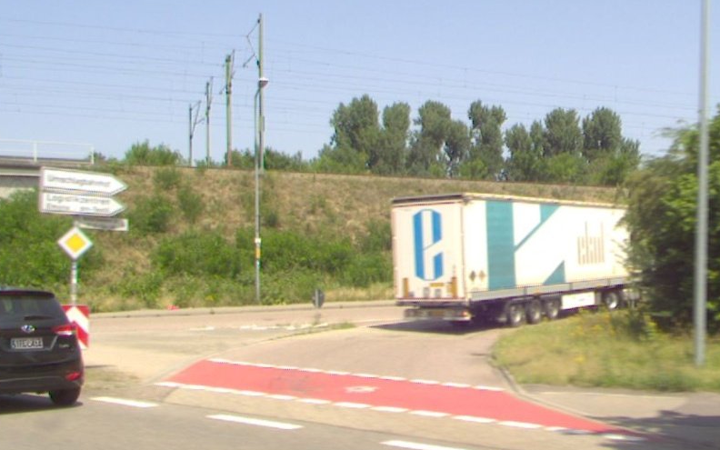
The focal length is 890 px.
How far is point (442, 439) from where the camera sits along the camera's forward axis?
31.5ft

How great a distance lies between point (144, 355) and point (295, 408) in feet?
29.8

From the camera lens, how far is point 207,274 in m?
38.1

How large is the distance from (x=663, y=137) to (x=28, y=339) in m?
16.7

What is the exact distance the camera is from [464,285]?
2543 cm

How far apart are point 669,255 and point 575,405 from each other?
9.14 m

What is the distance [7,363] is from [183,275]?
2949cm

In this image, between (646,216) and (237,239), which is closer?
(646,216)

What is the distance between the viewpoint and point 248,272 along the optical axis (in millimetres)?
39923

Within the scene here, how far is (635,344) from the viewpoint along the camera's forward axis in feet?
61.7

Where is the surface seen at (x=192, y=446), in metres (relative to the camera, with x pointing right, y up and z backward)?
(-1.64, -2.13, -9.11)

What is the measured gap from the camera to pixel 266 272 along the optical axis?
4177 centimetres

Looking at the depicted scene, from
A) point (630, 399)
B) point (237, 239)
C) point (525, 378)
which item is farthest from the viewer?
point (237, 239)

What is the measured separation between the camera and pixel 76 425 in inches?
417

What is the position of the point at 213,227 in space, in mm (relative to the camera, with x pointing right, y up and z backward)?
(-6795, -178, -44143)

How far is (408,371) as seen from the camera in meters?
17.5

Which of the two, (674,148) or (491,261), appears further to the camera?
(491,261)

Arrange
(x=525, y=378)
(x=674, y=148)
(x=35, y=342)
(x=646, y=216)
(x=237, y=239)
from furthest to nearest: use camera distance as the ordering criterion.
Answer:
1. (x=237, y=239)
2. (x=646, y=216)
3. (x=674, y=148)
4. (x=525, y=378)
5. (x=35, y=342)

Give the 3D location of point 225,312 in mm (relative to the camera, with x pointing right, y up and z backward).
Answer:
(-5026, -3265, -35231)

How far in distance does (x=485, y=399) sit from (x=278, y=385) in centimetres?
356

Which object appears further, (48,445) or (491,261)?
(491,261)

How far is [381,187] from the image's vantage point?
52.0 metres

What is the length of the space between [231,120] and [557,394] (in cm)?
4907
